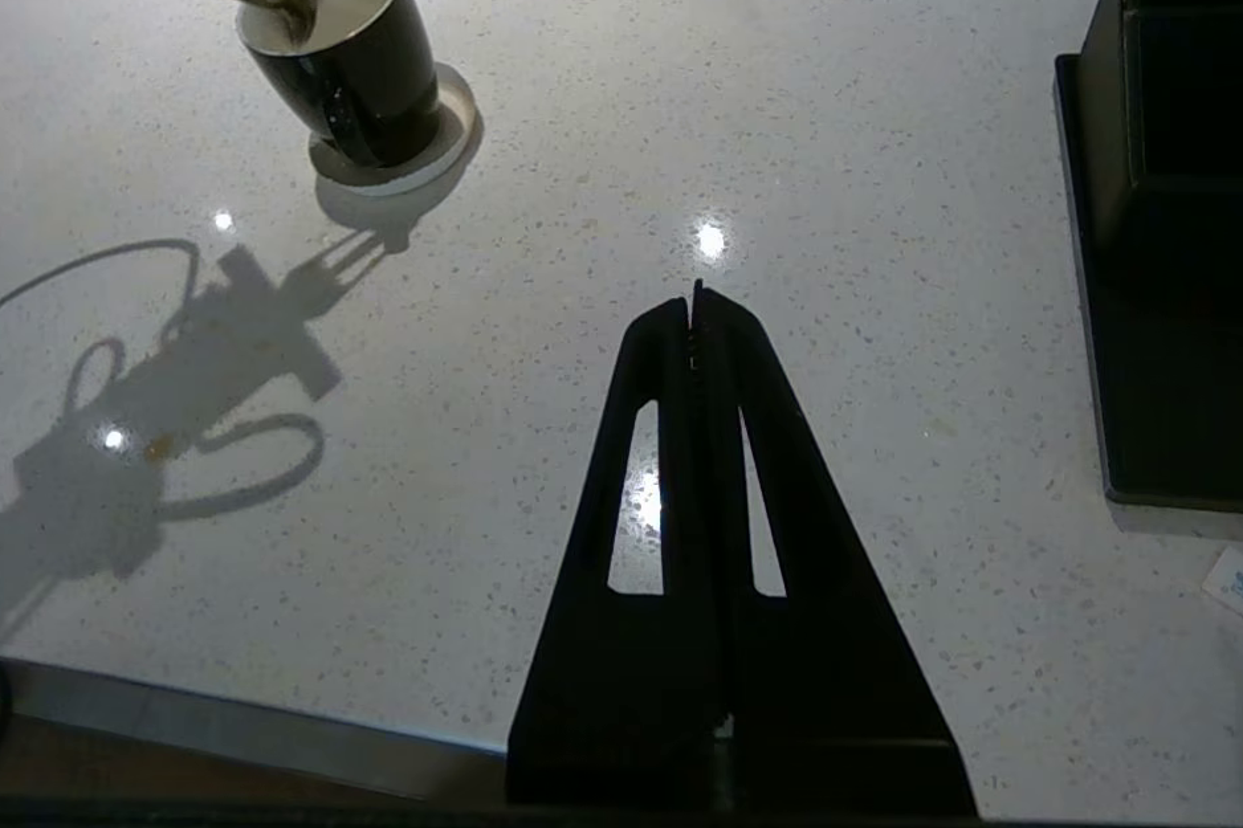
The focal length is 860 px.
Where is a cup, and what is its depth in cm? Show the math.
Location: (357, 77)
Opposite edges: (275, 89), (422, 29)
Size in the image = √((422 - 275)² + (89 - 29)²) = 159 px
Real size ≈ 8.0 cm
Depth = focal length · real size / size in the image = 860 · 8.0 / 159 = 43.3 cm
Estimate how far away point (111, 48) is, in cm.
59.3
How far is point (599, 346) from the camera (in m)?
0.41
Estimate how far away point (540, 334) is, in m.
0.41
